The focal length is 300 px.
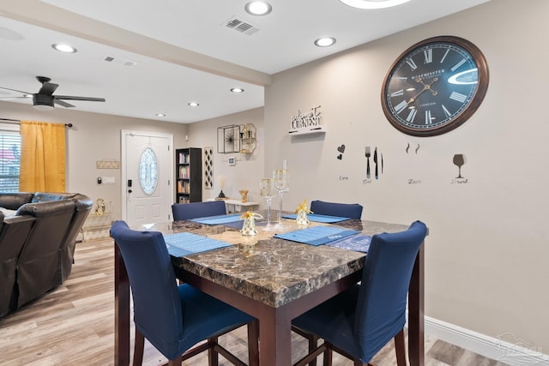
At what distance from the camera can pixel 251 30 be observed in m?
2.42

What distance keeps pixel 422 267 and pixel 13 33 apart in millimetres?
3437

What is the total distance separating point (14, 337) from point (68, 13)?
239cm

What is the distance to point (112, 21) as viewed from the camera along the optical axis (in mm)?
2279

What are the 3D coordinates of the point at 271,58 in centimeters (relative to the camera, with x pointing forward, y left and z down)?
(301, 3, -124)

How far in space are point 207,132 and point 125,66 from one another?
313 cm

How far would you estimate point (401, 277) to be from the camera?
1213 millimetres

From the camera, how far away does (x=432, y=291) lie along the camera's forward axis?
2.31 m

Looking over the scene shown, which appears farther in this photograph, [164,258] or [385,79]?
[385,79]

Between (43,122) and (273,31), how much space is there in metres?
4.71

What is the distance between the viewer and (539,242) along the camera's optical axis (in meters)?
1.85

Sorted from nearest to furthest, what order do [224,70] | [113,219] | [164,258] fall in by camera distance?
[164,258] < [224,70] < [113,219]

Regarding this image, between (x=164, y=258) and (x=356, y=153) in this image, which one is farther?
(x=356, y=153)

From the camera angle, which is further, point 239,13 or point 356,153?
point 356,153

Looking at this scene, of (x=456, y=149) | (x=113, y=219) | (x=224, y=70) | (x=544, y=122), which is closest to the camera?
(x=544, y=122)

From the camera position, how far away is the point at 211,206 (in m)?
2.30

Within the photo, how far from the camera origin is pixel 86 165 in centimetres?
557

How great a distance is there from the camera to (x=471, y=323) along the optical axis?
212 centimetres

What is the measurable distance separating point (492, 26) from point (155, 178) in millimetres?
6132

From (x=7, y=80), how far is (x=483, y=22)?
4923 mm

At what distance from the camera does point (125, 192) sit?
6.07m

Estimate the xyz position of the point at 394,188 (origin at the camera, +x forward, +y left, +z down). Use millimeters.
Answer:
(2490, -991, 43)

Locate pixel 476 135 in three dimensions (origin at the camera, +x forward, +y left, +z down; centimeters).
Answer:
(207, -139, -33)
